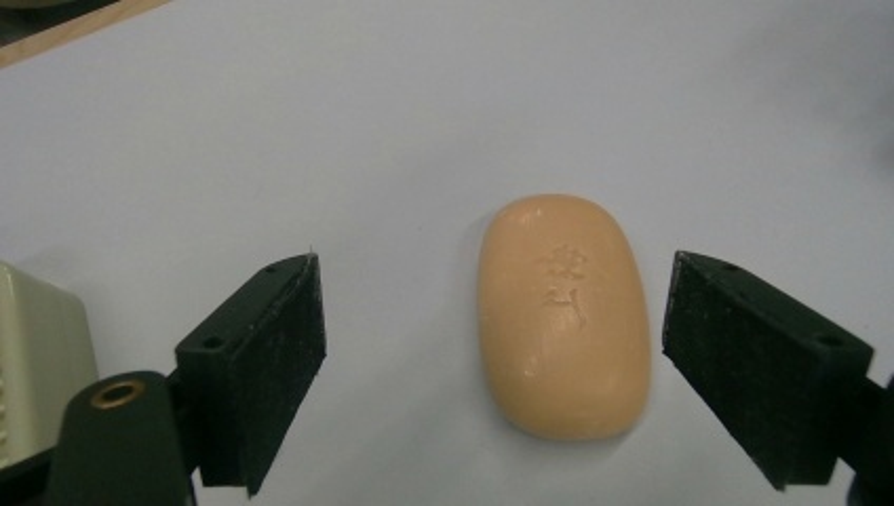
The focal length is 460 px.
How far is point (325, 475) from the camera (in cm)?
15.0
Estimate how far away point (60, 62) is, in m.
0.279
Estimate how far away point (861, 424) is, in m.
0.063
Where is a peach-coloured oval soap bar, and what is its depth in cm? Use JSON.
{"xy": [564, 323], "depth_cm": 14.8}
